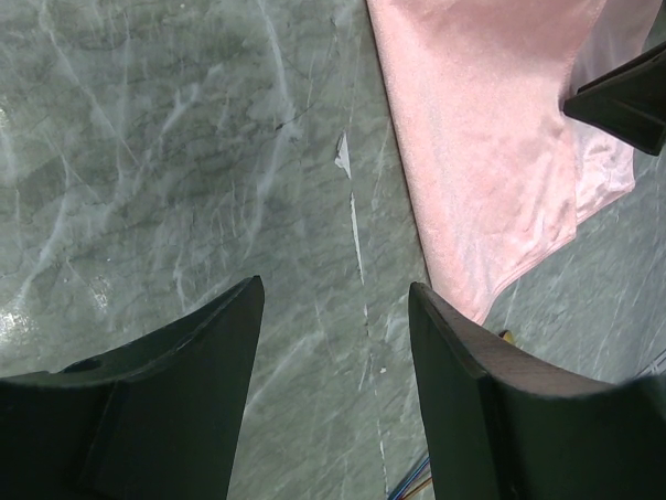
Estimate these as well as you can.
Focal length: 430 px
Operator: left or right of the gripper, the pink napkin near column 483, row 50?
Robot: right
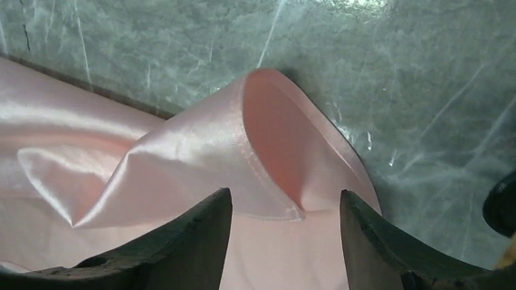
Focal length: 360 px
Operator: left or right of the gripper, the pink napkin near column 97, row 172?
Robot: left
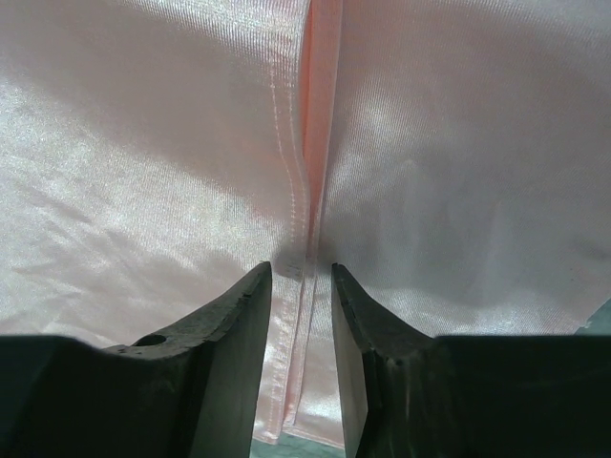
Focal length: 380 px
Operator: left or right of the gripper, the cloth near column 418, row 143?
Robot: right
